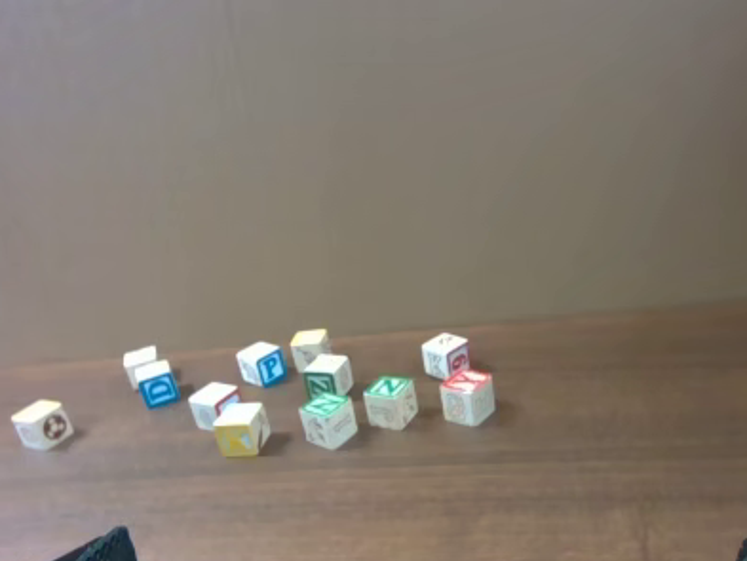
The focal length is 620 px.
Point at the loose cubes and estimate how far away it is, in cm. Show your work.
Position in the image: (329, 423)
Edges: (322, 392), (336, 448)
Span in pixels = √((336 − 322)² + (448 − 392)²) = 58 px
Real span ≈ 4.3 cm
Depth = focal length × real span / span in pixels = 620 × 4.3 / 58 = 46.0 cm
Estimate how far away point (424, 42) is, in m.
0.54
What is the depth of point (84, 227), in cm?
63.7
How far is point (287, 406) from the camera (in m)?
0.54
